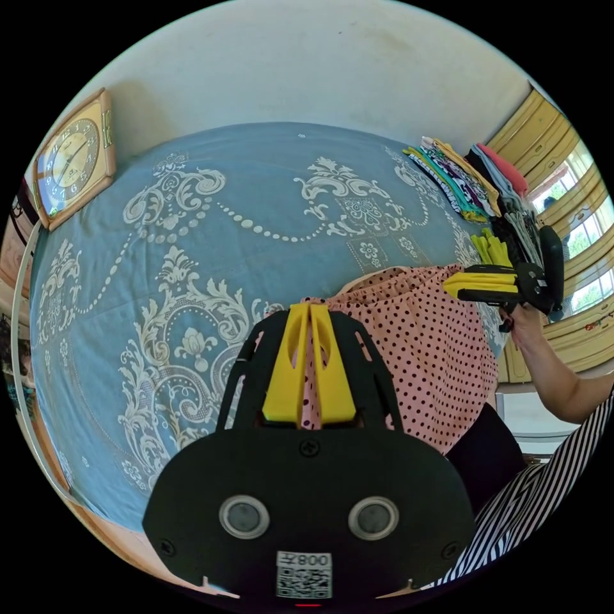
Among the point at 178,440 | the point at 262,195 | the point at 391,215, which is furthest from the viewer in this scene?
the point at 391,215

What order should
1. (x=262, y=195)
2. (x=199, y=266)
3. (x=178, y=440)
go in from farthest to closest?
(x=262, y=195) > (x=199, y=266) > (x=178, y=440)

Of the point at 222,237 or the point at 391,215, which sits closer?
the point at 222,237

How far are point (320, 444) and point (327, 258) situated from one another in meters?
0.28

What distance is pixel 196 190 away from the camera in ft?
0.90

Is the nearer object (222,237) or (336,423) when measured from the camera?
(336,423)

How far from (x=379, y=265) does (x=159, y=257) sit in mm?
392

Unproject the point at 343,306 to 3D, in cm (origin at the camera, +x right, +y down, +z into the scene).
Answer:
(4.8, -0.9, 25.6)

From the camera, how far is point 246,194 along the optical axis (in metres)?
0.29

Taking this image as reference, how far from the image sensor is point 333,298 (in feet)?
0.84

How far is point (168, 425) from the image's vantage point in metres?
0.17

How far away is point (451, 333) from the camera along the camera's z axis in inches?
10.96

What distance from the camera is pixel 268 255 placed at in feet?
0.89

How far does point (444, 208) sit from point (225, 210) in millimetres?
689

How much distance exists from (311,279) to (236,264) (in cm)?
11.8

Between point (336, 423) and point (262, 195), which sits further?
point (262, 195)

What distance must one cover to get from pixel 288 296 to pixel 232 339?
10.0 centimetres

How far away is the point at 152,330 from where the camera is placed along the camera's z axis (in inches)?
7.88

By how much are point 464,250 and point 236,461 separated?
688 mm

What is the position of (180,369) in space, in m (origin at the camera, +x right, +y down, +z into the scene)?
(-0.176, 0.077, 0.199)

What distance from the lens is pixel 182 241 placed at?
0.24 m

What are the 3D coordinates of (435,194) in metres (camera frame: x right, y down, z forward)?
(0.473, -0.446, 0.487)

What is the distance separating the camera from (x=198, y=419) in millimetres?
186
